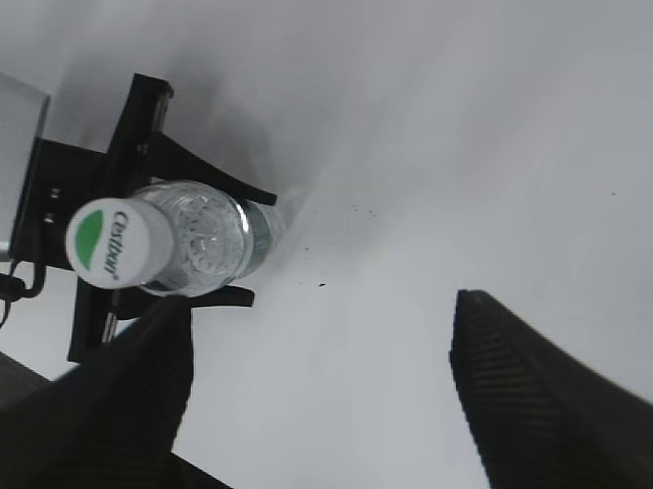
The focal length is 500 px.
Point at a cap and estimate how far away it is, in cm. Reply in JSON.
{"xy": [115, 242], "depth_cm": 16.8}
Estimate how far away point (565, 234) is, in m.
0.318
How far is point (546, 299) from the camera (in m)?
0.323
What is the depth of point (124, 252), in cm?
16.7
